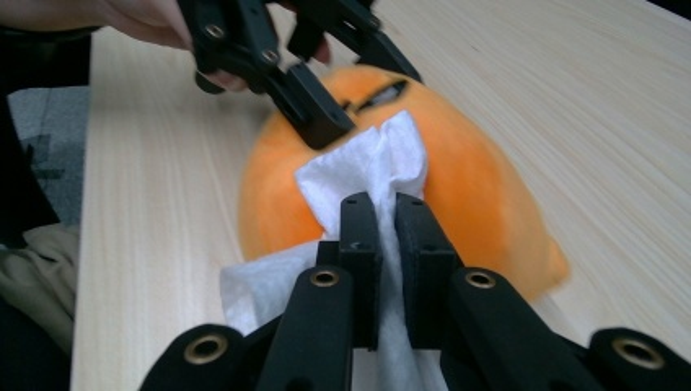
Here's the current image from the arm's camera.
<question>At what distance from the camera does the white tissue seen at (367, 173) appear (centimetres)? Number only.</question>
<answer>10.3</answer>
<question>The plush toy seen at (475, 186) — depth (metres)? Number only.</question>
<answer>0.106</answer>
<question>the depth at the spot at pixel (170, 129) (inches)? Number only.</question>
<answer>10.4</answer>
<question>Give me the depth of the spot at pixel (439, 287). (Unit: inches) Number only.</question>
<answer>2.9</answer>
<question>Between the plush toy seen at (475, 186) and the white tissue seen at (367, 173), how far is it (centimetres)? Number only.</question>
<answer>3.3</answer>
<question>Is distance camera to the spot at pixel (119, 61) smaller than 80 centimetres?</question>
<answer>Yes.</answer>
